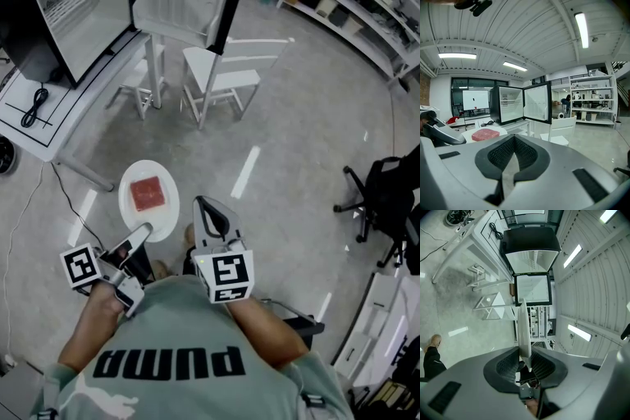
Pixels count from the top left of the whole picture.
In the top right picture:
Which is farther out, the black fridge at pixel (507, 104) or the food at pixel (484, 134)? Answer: the black fridge
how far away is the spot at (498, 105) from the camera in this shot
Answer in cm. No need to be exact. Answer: 67 centimeters
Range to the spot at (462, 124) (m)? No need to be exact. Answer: 1.80 meters
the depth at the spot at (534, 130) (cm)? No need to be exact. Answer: 122 centimeters
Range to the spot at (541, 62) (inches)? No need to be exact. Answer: 111 inches
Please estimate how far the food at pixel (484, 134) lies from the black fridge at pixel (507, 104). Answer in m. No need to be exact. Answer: 0.87 meters
